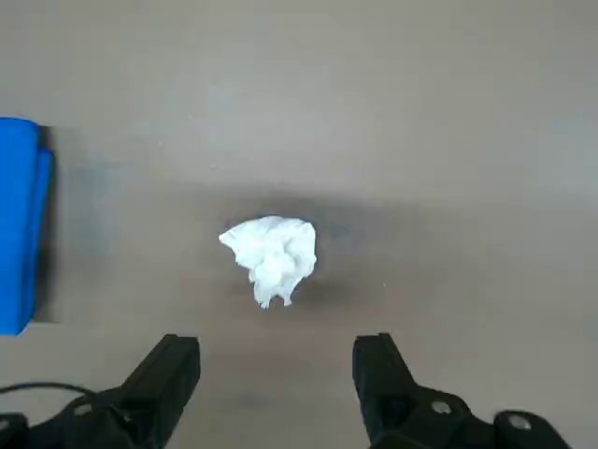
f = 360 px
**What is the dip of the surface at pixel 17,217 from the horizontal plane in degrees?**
5 degrees

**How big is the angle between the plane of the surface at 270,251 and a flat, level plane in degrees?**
15 degrees

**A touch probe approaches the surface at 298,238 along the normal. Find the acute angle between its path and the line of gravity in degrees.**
16 degrees

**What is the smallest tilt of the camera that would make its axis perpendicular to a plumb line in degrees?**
81 degrees

